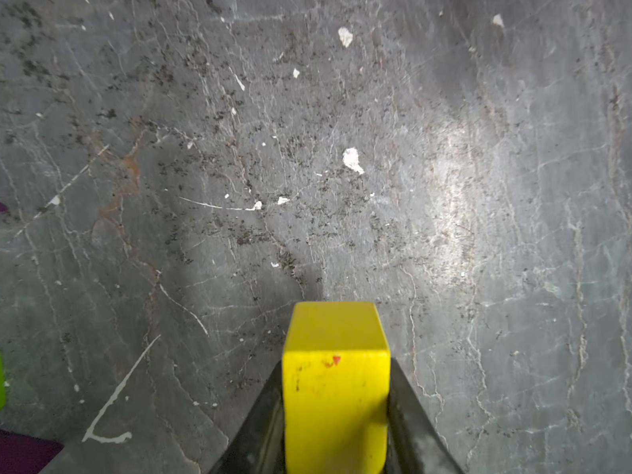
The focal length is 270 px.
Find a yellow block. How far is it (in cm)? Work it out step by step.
Position in the image: (336, 356)
Edge pixels: (283, 389), (388, 389)
Size in pixels = 388 − 283 = 105 px
Physical size ≈ 2.8 cm
Distance from the camera = focal length × physical size ÷ size in pixels = 270 × 2.8 ÷ 105 = 7.2 cm
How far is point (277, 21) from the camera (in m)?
0.119
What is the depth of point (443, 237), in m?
0.134
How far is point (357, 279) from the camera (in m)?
0.134
